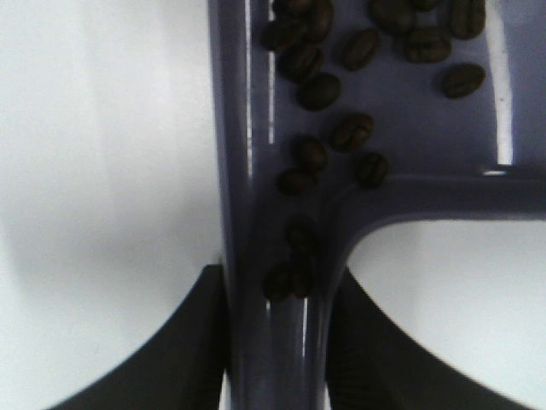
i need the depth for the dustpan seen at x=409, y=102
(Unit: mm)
105 mm
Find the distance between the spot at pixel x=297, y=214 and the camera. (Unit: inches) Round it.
4 in
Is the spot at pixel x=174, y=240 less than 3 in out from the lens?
nope
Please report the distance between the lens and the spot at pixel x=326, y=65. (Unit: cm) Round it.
10 cm
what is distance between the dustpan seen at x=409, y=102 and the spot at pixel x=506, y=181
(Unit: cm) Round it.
4 cm
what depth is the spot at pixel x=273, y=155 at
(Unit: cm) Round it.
11 cm
